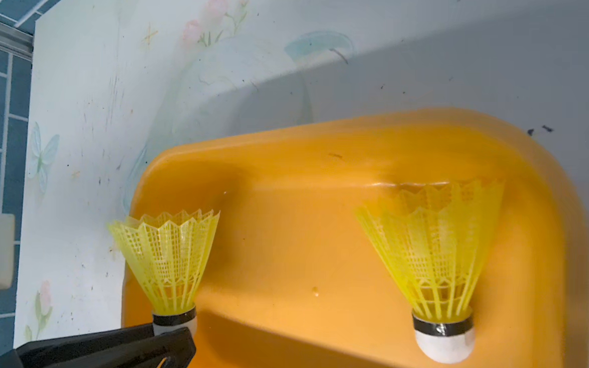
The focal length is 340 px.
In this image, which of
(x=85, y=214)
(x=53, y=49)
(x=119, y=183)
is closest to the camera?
(x=119, y=183)

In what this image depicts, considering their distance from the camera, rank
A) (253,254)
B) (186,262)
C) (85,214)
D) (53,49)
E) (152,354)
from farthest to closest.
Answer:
1. (53,49)
2. (85,214)
3. (253,254)
4. (186,262)
5. (152,354)

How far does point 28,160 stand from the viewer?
51.8 cm

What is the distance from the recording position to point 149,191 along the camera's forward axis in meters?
0.227

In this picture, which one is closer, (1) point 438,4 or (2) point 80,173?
(1) point 438,4

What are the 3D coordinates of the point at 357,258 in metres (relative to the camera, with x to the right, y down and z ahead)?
(0.038, 0.044, 0.211)

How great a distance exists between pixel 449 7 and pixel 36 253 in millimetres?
576

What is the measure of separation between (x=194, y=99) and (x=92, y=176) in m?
0.193

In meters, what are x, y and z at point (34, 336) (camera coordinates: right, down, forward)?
(-0.386, 0.210, 0.445)

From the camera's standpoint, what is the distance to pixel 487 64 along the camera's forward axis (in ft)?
0.647

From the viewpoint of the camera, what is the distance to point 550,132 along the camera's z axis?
17.8cm

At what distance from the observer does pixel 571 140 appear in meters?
0.173

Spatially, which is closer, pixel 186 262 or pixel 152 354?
pixel 152 354

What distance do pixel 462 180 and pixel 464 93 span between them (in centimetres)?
4.9

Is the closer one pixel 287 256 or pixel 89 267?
pixel 287 256

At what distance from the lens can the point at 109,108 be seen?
1.320 feet

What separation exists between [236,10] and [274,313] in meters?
0.240

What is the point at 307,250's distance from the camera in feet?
0.754

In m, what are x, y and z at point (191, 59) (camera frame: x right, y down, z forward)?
(-0.101, -0.109, 0.330)

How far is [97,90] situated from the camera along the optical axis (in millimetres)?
424

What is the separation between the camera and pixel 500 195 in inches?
6.00

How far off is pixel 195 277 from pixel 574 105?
203 millimetres

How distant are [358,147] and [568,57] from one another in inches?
4.05
